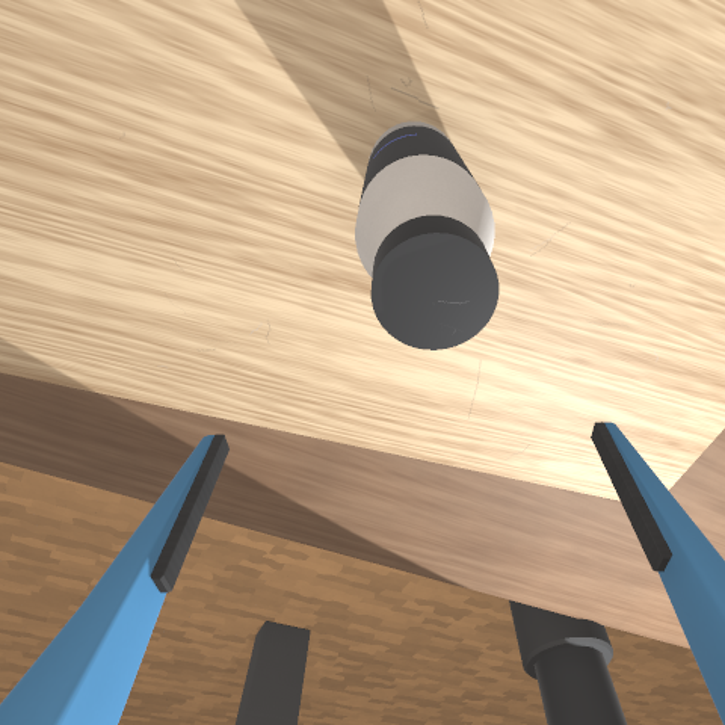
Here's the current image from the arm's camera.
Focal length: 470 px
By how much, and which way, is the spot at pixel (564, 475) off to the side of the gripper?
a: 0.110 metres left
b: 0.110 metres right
b: 0.110 metres right
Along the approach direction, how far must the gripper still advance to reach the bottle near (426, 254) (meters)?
0.017 metres
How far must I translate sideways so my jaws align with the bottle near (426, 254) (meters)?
0.004 metres right
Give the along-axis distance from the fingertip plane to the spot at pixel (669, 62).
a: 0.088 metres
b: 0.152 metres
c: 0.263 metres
b: 0.152 metres
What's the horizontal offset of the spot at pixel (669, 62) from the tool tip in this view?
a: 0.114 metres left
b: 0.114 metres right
b: 0.114 metres right
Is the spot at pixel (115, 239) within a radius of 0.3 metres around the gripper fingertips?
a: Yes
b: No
a: Yes
